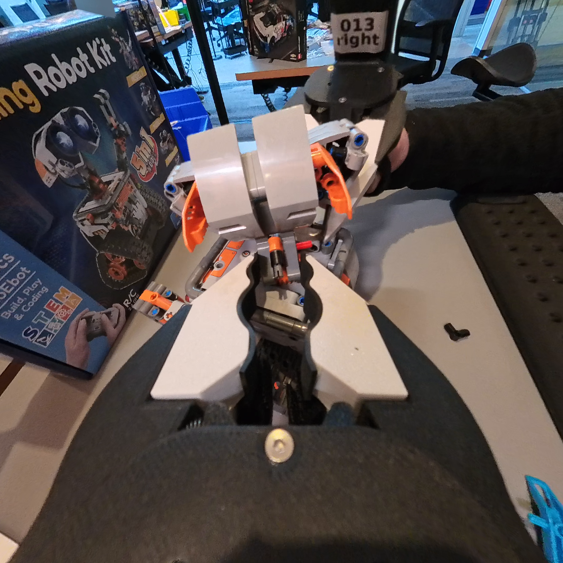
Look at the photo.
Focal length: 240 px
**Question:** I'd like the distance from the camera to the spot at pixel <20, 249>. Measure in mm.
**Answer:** 174 mm

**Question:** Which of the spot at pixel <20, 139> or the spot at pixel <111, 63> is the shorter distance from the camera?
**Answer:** the spot at pixel <20, 139>

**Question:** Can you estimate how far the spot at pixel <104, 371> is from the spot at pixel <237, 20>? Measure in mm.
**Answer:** 5850 mm

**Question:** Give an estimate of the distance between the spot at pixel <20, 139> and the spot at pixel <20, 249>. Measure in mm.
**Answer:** 79 mm

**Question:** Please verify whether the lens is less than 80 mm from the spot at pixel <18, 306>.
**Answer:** no

